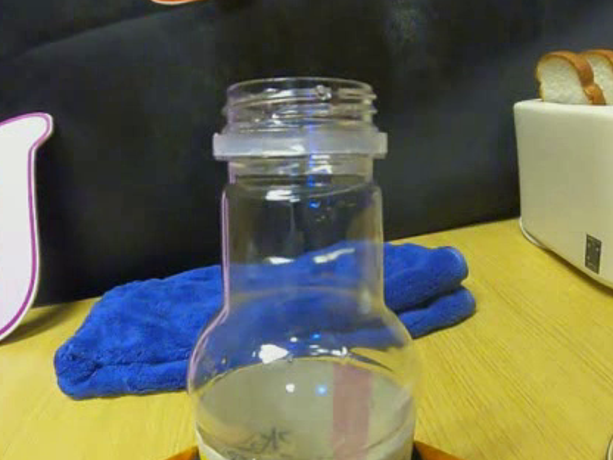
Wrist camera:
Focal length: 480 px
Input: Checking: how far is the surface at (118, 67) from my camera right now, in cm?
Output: 42.9 centimeters
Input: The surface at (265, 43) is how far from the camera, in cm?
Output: 44.2 centimeters
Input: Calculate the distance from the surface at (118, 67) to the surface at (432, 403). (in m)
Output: 0.440 meters
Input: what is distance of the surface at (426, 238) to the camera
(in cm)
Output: 51.0 centimeters
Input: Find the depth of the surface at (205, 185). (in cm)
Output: 49.2 centimeters
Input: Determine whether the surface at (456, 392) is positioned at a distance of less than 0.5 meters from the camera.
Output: Yes
